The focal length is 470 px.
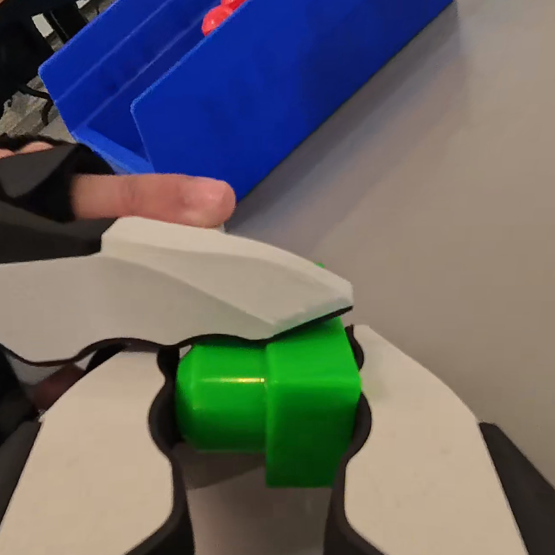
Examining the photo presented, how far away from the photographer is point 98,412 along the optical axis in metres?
0.089

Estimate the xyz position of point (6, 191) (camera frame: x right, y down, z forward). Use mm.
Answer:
(-64, -19, 115)

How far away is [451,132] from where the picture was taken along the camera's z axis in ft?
1.049

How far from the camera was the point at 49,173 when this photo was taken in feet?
0.389

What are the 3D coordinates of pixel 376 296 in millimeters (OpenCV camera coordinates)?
(53, 14, 257)

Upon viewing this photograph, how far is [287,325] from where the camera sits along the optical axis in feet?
0.344

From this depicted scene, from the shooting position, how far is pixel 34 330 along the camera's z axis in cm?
11.0

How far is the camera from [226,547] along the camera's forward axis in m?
0.194

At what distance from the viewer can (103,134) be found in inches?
18.73

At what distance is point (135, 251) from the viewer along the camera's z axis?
10.0cm

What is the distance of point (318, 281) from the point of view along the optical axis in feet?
0.354
